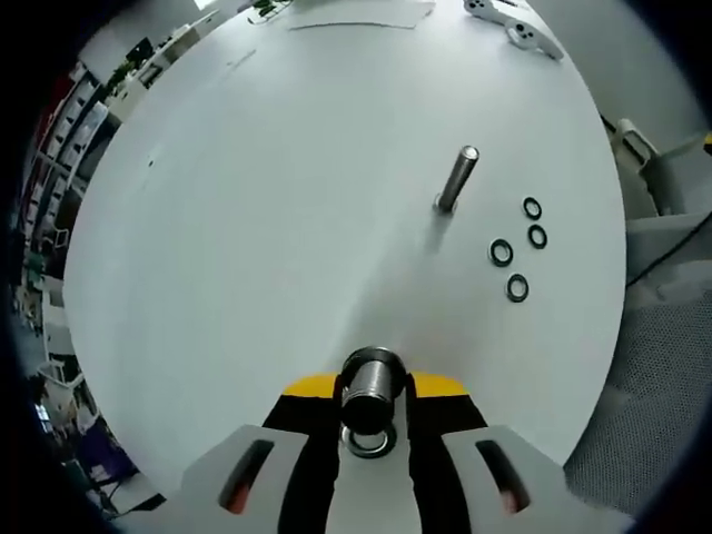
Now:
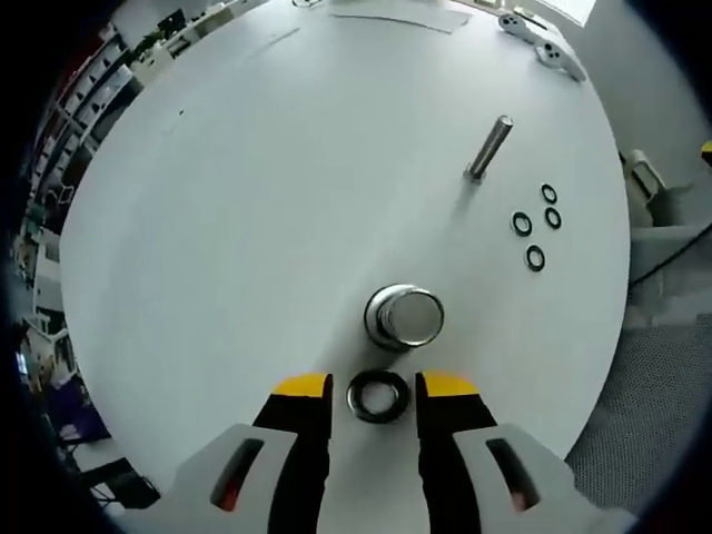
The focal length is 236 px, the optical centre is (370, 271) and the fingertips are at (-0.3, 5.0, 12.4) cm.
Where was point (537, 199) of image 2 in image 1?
[519, 218]
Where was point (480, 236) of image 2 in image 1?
[455, 275]
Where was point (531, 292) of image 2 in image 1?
[517, 321]
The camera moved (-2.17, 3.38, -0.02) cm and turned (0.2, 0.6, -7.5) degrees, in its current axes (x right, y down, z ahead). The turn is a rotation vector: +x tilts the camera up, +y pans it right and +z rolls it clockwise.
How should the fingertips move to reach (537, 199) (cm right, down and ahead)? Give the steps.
In image 1: (519, 218)
Lens distortion: too large to triangulate
Estimated depth ≈ 15.1 cm
Right of the camera ≈ 13.7 cm
Down from the camera ≈ -5.8 cm
From the fingertips = (right, down, depth) − fingertips = (13.7, -5.8, 15.1) − (-0.3, 5.0, 12.4) = (14.0, -10.8, 2.7) cm
If I closed now, would that point be between the fingertips? no
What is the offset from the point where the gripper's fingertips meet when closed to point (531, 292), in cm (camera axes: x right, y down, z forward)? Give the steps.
In image 1: (517, 321)
Lens distortion: too large to triangulate
Estimated depth ≈ 13.7 cm
Right of the camera ≈ 11.2 cm
Down from the camera ≈ 1.5 cm
From the fingertips = (right, down, depth) − fingertips = (11.2, 1.5, 13.7) − (-0.3, 5.0, 12.4) = (11.5, -3.5, 1.3) cm
If I closed now, would that point be between the fingertips? no
